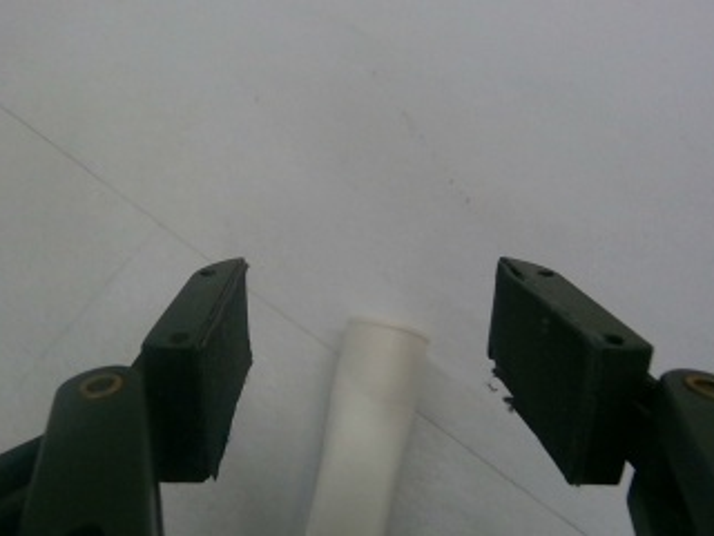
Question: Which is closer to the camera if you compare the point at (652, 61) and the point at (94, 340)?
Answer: point at (94, 340)

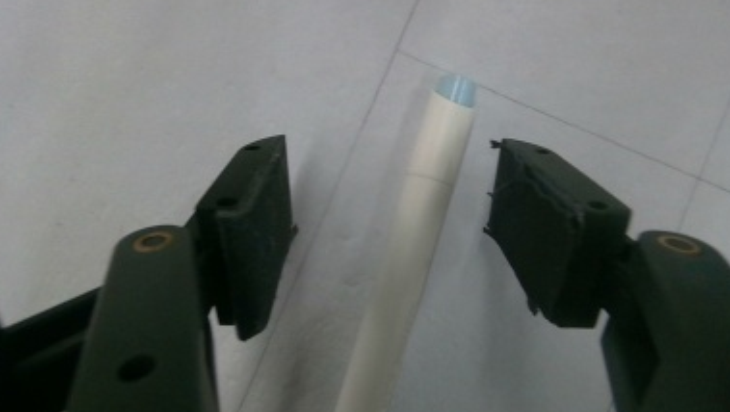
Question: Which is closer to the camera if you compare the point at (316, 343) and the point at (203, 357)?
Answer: point at (203, 357)

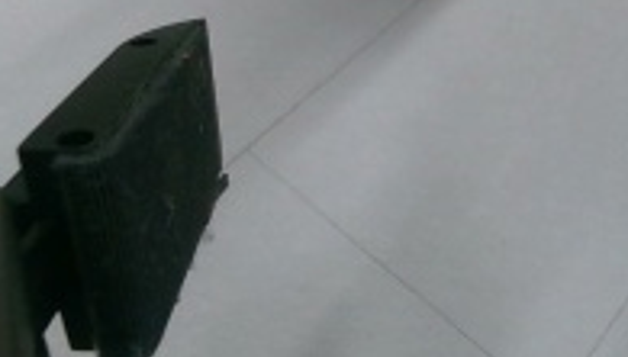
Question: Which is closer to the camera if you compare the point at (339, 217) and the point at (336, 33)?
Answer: point at (339, 217)

